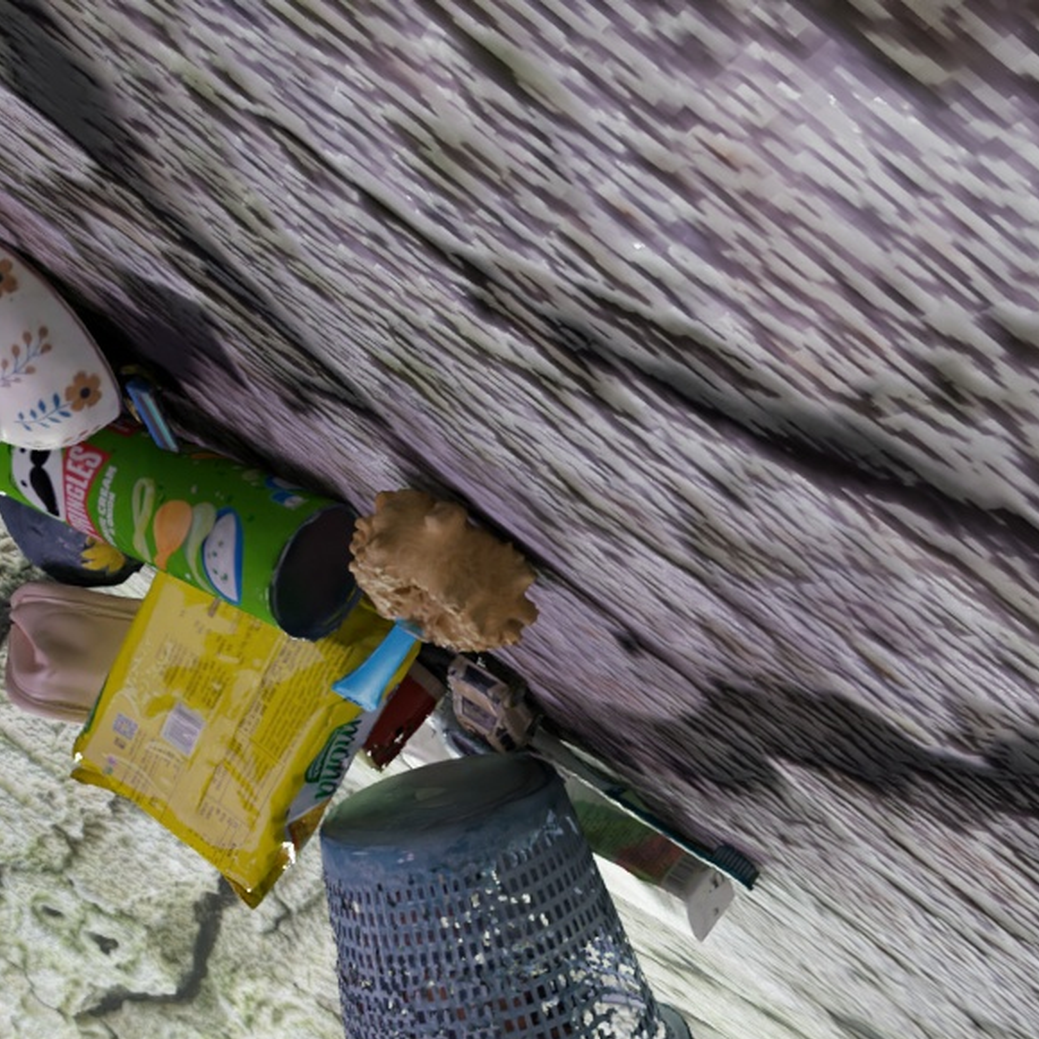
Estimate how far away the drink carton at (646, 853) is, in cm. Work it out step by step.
Edge pixels: (566, 786), (735, 895)
Real span across the view ≈ 12.8 cm
Apparent span = √((735 - 566)² + (895 - 786)²) = 201 px
Focal length ≈ 1640 px
Depth = focal length × real span / apparent span = 1640 × 12.8 / 201 = 104.4 cm
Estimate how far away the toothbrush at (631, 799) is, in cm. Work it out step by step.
Edge pixels: (532, 736), (757, 881)
Real span across the view ≈ 15.9 cm
Apparent span = √((757 - 532)² + (881 - 736)²) = 268 px
Depth = focal length × real span / apparent span = 1640 × 15.9 / 268 = 97.3 cm
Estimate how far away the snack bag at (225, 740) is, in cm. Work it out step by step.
Edge pixels: (402, 626), (242, 902)
Real span across the view ≈ 18.4 cm
Apparent span = √((402 - 242)² + (902 - 626)²) = 319 px
Depth = focal length × real span / apparent span = 1640 × 18.4 / 319 = 94.6 cm
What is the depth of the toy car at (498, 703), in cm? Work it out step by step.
Edge pixels: (479, 656), (479, 752)
Real span across the view ≈ 5.5 cm
Apparent span = 752 - 656 = 96 px
Depth = focal length × real span / apparent span = 1640 × 5.5 / 96 = 94.0 cm
